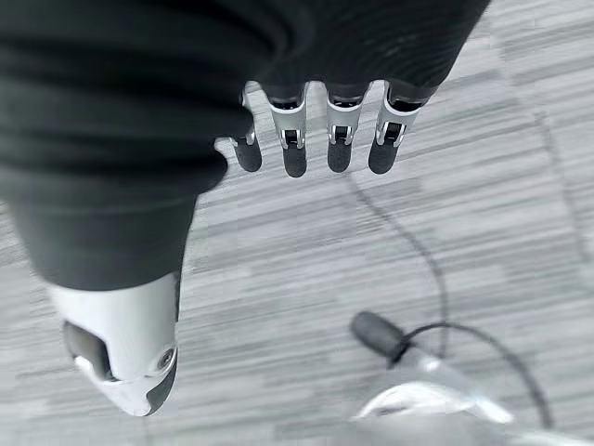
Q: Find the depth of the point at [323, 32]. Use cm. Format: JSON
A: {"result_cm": 6.7}
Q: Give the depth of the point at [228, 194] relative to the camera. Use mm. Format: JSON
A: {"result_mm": 641}
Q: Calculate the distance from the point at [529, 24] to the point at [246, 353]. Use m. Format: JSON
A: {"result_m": 0.866}
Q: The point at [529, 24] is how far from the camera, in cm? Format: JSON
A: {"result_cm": 56.2}
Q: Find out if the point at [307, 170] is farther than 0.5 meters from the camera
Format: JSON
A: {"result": true}
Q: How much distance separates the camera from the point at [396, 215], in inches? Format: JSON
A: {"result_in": 22.8}
